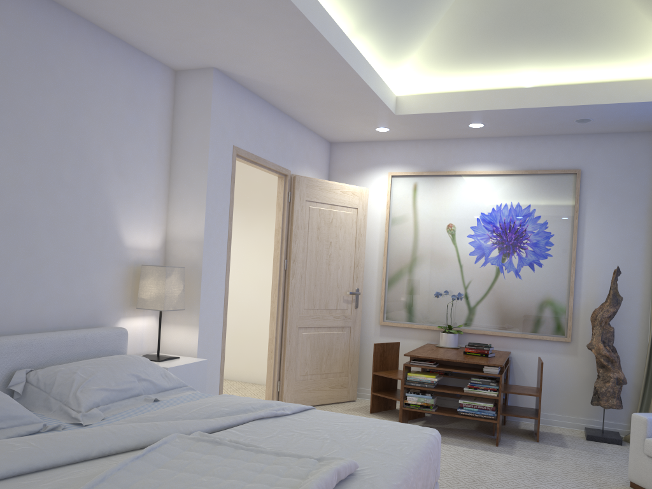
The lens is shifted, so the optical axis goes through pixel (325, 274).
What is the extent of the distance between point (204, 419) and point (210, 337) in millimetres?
1527

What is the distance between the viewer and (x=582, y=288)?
476 centimetres

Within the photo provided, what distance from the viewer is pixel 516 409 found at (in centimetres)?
457

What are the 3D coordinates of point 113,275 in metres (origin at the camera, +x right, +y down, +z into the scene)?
(-1.27, 0.00, 3.37)

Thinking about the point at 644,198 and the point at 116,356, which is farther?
the point at 644,198

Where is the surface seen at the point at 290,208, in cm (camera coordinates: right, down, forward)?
(-31, -57, 483)

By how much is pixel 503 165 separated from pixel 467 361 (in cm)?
189

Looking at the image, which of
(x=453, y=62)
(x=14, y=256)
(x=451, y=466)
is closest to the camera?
(x=14, y=256)

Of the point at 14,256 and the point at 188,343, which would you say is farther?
the point at 188,343

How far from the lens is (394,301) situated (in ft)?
17.6

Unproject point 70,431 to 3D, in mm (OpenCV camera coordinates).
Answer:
(-918, 563, 2029)

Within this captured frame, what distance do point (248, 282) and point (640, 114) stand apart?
3832 mm

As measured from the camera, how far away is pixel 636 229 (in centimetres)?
463

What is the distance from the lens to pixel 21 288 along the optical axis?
2.79 meters

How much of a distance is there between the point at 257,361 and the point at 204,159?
9.05 feet

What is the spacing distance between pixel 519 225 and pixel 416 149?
1.19 meters

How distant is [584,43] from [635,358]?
250cm

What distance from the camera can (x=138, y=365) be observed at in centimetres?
293

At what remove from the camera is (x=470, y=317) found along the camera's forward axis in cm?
509

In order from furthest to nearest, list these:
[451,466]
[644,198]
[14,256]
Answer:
[644,198]
[451,466]
[14,256]

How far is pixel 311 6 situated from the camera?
9.67 ft

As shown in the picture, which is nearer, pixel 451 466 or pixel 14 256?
pixel 14 256

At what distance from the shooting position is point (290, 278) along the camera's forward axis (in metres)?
4.81
